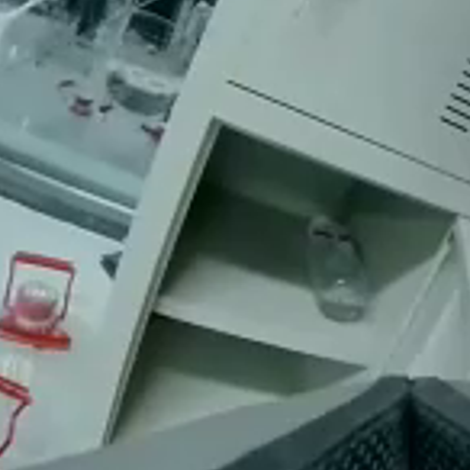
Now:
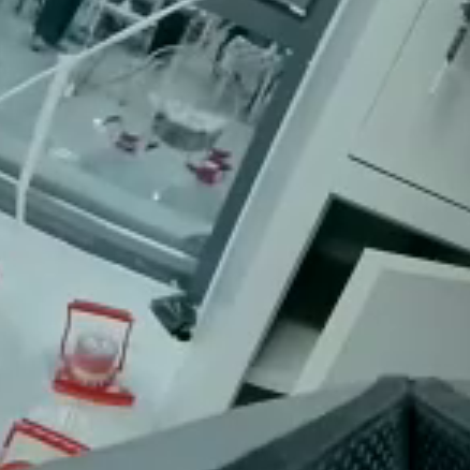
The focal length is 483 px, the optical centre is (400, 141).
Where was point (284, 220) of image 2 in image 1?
[171, 145]
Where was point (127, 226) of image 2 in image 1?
[79, 187]
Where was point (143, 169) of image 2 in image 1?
[96, 131]
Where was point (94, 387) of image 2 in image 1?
[36, 333]
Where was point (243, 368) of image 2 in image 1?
[148, 296]
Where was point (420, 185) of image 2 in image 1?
[305, 110]
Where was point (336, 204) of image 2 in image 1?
[222, 130]
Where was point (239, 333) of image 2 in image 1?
[147, 264]
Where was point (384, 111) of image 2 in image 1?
[261, 36]
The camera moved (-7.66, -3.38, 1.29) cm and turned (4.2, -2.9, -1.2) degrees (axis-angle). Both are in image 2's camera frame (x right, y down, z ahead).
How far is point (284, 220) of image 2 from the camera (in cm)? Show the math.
Same point in image 1: (171, 145)
Lens distortion: too large to triangulate
Estimated depth ~ 36.1 cm
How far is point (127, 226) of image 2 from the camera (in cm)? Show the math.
Same point in image 1: (79, 187)
Lens distortion: too large to triangulate
Estimated depth ~ 112.6 cm
